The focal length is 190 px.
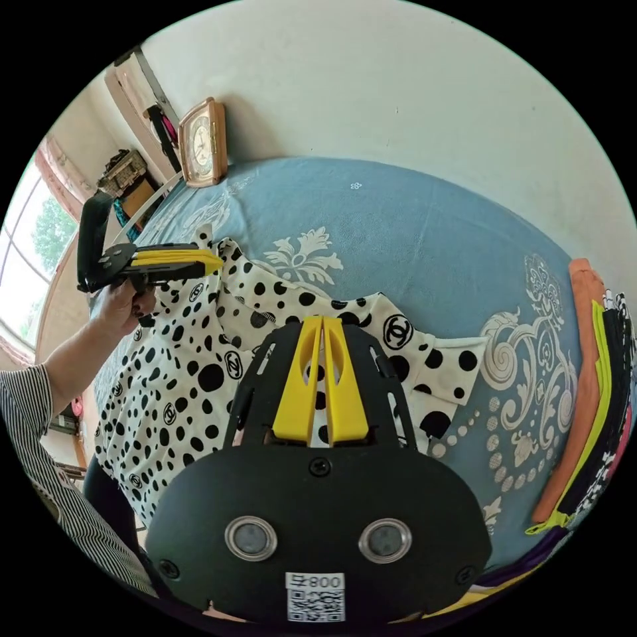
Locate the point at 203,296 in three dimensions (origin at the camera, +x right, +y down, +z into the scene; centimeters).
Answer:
(-17.3, -4.4, 25.2)

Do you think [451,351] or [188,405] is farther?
[188,405]

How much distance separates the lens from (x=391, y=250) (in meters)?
0.212

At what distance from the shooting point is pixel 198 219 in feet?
1.277

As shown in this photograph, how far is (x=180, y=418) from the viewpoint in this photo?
0.187m

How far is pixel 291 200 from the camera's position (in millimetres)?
300

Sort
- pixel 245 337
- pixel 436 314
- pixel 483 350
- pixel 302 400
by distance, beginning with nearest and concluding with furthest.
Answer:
pixel 302 400
pixel 483 350
pixel 436 314
pixel 245 337

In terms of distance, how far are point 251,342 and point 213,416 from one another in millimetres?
100

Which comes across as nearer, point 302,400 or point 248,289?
point 302,400

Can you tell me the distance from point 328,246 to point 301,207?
117mm

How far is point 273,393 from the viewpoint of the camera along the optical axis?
7.2 cm

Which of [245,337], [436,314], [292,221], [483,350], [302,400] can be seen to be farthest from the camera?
[292,221]

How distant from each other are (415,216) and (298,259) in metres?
0.182

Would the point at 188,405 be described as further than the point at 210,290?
No

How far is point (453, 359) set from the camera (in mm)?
137

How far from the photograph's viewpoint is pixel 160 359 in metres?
0.234

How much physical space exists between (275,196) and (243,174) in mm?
264

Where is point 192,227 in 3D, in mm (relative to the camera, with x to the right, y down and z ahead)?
(-320, -249, 379)

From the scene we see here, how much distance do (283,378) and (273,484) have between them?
43mm

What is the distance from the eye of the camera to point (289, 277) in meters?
0.232

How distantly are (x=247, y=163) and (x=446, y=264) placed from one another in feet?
2.235

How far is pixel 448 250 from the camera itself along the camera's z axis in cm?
19.3

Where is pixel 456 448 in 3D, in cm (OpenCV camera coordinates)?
(12.8, 11.3, 12.1)
